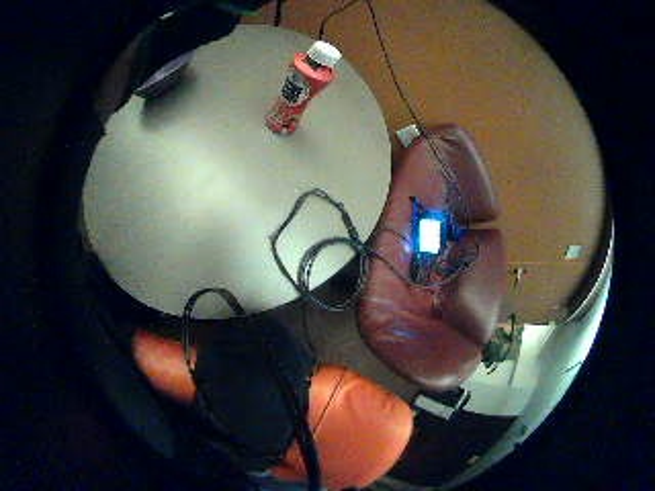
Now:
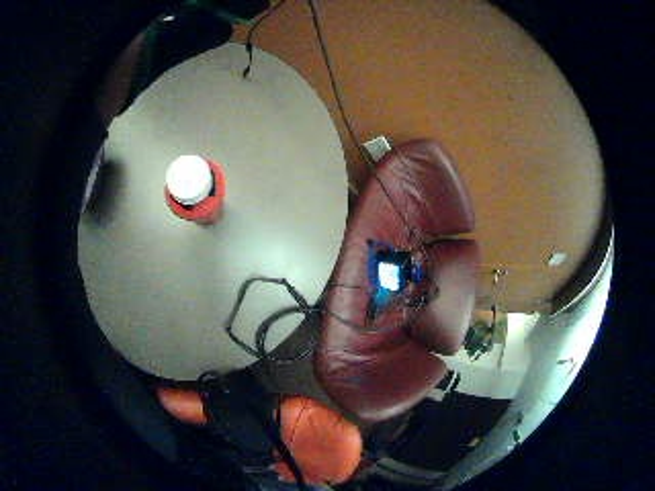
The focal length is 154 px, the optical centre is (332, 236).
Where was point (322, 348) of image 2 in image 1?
[368, 296]
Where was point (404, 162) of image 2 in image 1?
[437, 142]
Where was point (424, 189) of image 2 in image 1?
[455, 169]
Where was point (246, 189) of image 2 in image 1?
[316, 122]
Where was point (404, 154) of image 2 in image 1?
[436, 136]
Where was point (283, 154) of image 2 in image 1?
[344, 110]
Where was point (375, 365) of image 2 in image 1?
[421, 326]
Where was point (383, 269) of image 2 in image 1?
[425, 225]
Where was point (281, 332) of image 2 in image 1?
[328, 264]
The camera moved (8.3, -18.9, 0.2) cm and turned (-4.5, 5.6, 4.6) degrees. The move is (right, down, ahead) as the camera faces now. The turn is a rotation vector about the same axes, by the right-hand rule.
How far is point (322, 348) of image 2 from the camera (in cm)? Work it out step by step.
In image 1: (368, 296)
Lens distortion: too large to triangulate
Depth ≈ 34.1 cm
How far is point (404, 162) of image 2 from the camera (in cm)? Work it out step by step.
In image 1: (437, 142)
Lens distortion: too large to triangulate
Depth ≈ 49.2 cm
